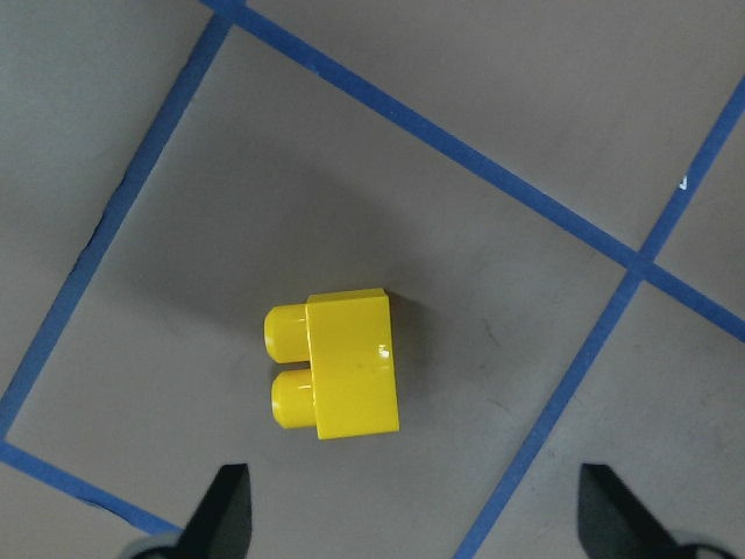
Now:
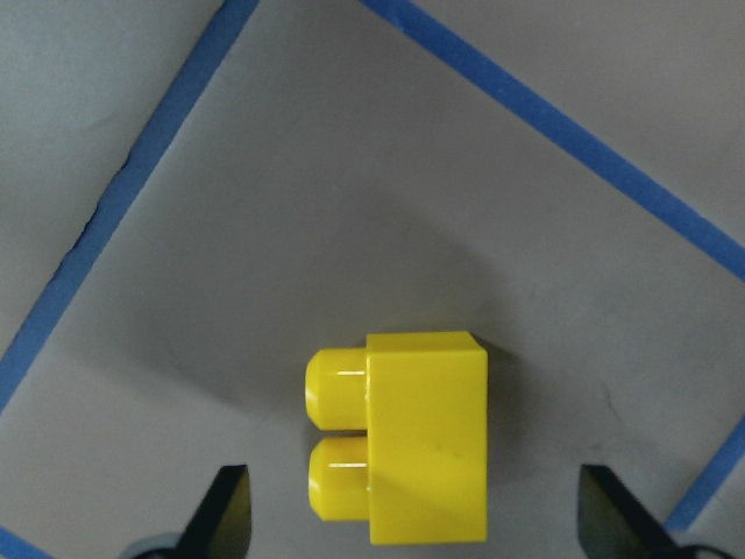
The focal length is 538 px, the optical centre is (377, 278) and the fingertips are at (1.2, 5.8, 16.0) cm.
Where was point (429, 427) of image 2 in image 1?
[353, 352]
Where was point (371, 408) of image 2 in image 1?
[311, 342]
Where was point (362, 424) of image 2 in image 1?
[306, 356]
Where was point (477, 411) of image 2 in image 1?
[386, 338]
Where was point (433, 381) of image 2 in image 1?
[354, 319]
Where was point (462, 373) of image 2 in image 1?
[373, 313]
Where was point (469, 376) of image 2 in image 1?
[378, 315]
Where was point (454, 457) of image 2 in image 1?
[371, 372]
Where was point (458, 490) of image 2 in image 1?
[376, 395]
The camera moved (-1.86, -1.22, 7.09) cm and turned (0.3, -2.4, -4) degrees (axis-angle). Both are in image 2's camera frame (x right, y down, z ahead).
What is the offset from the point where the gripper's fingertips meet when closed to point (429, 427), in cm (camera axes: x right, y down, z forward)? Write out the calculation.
Same point in image 1: (353, 352)
Lens distortion: small
Without the rotation = (353, 352) rotated by (-0.3, 2.4, 4) degrees = (370, 354)
Disparity in y = 354 - 427 = -73 px
Pixels from centre = 354 - 278 = 76 px
Depth = (focal length × move down - pixels from centre × move ahead) / disparity = (538 × (-1.22) - 76 × 7.09) / (-73) = (-656.36 - 538.84) / (-73) = -1195.2 / (-73) = 16.4 cm
Right of the camera = (x - centre x) × depth / focal length = (429 - 377) × 16.4 / 538 = 1.6 cm
Down from the camera = (y - centre y) × depth / focal length = (427 - 278) × 16.4 / 538 = 4.5 cm
Offset = (right, down, depth) - fingertips = (1.6, 4.5, 16.4) - (1.2, 5.8, 16.0) = (0.4, -1.3, 0.4) cm
Between the fingers? maybe
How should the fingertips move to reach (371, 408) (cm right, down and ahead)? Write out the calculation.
Same point in image 1: (311, 342)
Lens distortion: small
Without the rotation = (311, 342) rotated by (-0.3, 2.4, 4) degrees = (329, 341)
Disparity in y = 341 - 408 = -67 px
Pixels from centre = 341 - 278 = 63 px
Depth = (focal length × move down - pixels from centre × move ahead) / disparity = (538 × (-1.22) - 63 × 7.09) / (-67) = (-656.36 - 446.67) / (-67) = -1103.03 / (-67) = 16.5 cm
Right of the camera = (x - centre x) × depth / focal length = (371 - 377) × 16.5 / 538 = -0.2 cm
Down from the camera = (y - centre y) × depth / focal length = (408 - 278) × 16.5 / 538 = 4.0 cm
Offset = (right, down, depth) - fingertips = (-0.2, 4.0, 16.5) - (1.2, 5.8, 16.0) = (-1.4, -1.8, 0.5) cm
Between the fingers? no
